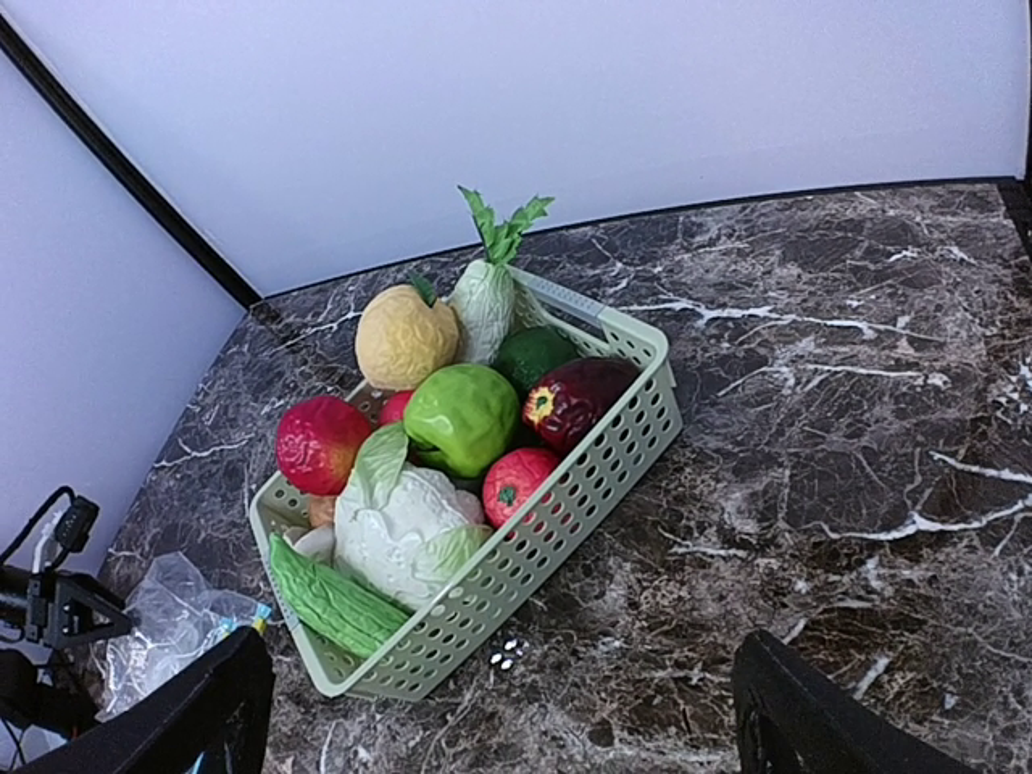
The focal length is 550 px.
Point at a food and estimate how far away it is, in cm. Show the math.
Location: (320, 434)
Opposite edges: (295, 486), (339, 398)
Span in the image = sqrt((339 - 295)^2 + (486 - 398)^2) = 98 px
Physical span: about 7.1 cm
Depth = focal length * physical span / span in the image = 550 * 7.1 / 98 = 39.8 cm
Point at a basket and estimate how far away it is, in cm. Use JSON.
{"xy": [621, 447], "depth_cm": 32.8}
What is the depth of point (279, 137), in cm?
64.3
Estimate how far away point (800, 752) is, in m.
0.067
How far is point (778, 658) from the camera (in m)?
0.078
